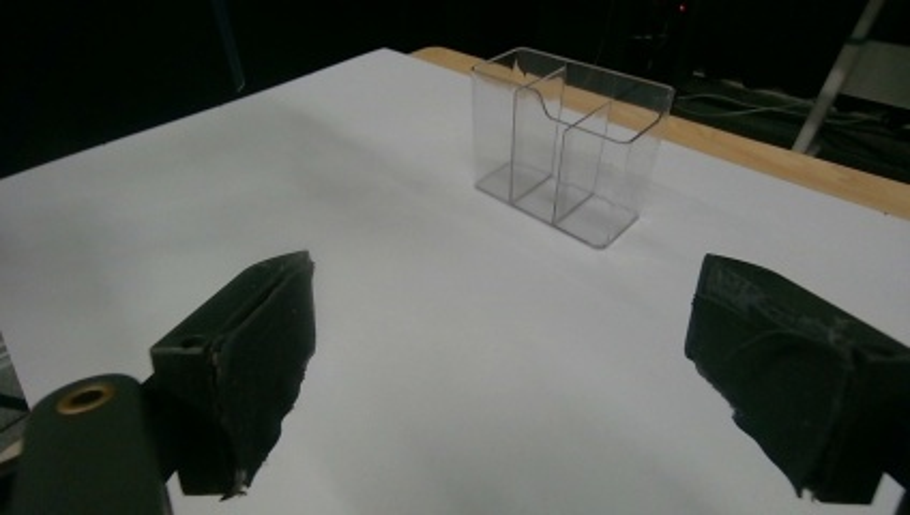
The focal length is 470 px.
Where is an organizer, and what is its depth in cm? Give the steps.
Pixel: (586, 99)
Edge pixels: (475, 124), (649, 171)
Size in the image = √((649 − 475)² + (171 − 124)²) = 180 px
True size ≈ 13.0 cm
Depth = focal length × true size / size in the image = 470 × 13.0 / 180 = 33.9 cm
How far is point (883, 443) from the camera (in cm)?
6.2
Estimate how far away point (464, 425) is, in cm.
24.1
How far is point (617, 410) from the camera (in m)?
0.24
